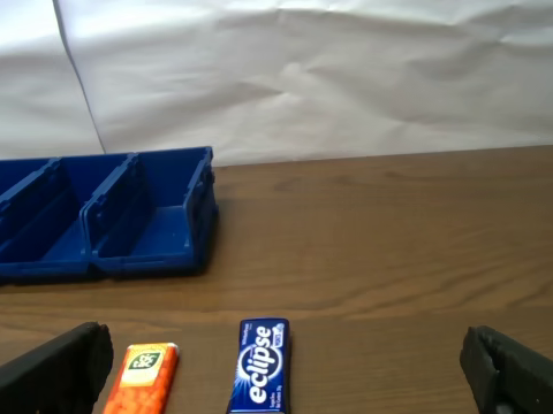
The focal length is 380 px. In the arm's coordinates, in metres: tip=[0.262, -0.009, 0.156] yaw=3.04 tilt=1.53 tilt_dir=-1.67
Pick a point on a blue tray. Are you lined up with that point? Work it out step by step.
Blue tray: at (45, 217)
Where the gripper would land, going straight down: below the picture
Gap right in the picture ≈ -0.289 m
Gap up in the picture ≈ 0.279 m
Picture right, in the arm's axes = (cos(yaw), sin(yaw)) = (cos(3.04), sin(3.04)) = (-0.995, 0.101)
Picture up, in the arm's axes = (-sin(yaw), cos(yaw)) = (-0.101, -0.995)
Move = gap right · picture right + gap up · picture up = -0.289 · (-0.995, 0.101) + 0.279 · (-0.101, -0.995) = (0.259, -0.307) m
New position = tip + move = (0.262, -0.009) + (0.259, -0.307) = (0.521, -0.316) m
Length of the move = √(0.259² + (-0.307)²) = 0.402 m
Lined up (within 0.02 m)? 0.402 ≥ 0.02, so no
